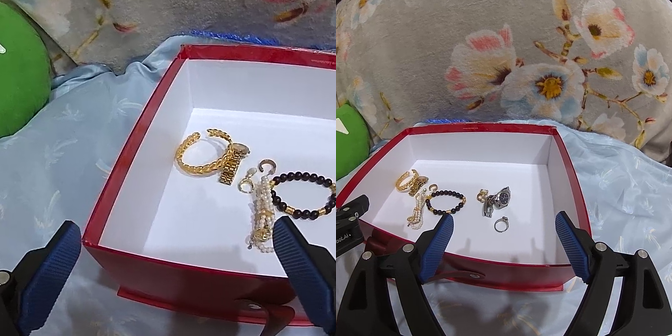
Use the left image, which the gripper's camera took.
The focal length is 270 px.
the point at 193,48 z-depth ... 28.3 centimeters
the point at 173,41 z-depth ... 36.6 centimeters
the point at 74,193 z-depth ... 27.1 centimeters
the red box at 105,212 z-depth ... 15.6 centimeters
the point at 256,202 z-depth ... 23.0 centimeters
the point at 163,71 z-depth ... 38.4 centimeters
